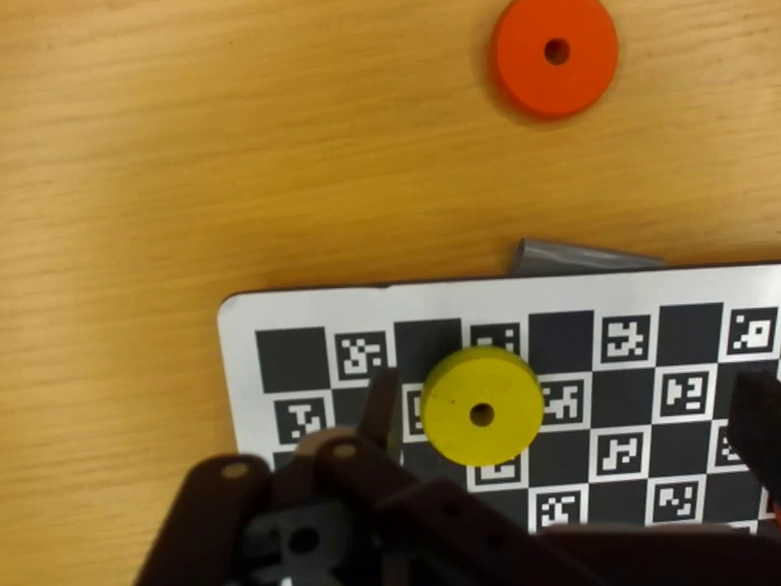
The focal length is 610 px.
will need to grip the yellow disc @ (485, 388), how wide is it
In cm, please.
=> 3.7 cm
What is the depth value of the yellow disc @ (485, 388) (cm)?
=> 17.8 cm
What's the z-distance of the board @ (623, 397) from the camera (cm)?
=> 19.3 cm
